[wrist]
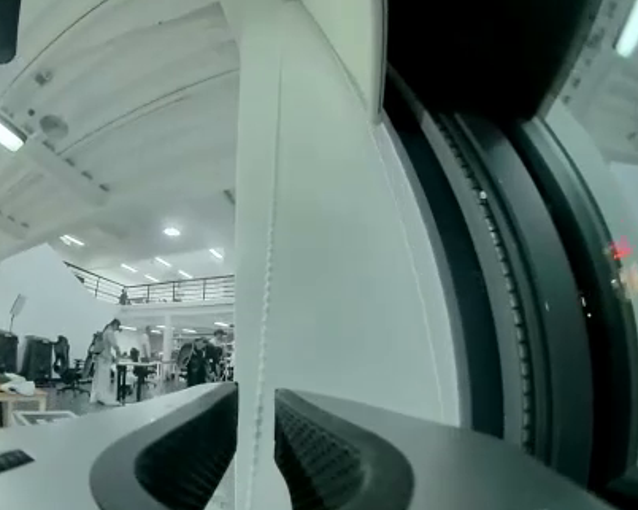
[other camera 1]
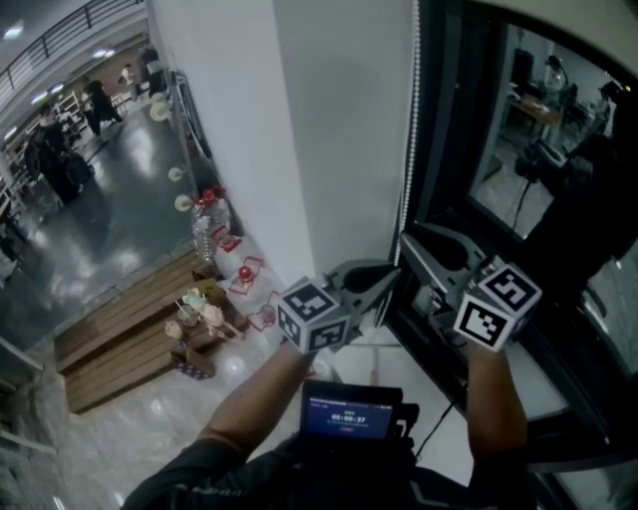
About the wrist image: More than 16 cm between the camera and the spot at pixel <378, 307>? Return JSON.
{"value": true}
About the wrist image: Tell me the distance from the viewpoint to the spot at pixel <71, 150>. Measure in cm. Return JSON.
{"value_cm": 120.0}
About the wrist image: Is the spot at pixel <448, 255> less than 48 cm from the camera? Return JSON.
{"value": true}
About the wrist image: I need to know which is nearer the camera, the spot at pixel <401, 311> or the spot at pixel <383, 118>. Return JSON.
{"value": "spot at pixel <401, 311>"}
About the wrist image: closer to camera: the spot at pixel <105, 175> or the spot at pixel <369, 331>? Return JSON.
{"value": "spot at pixel <369, 331>"}
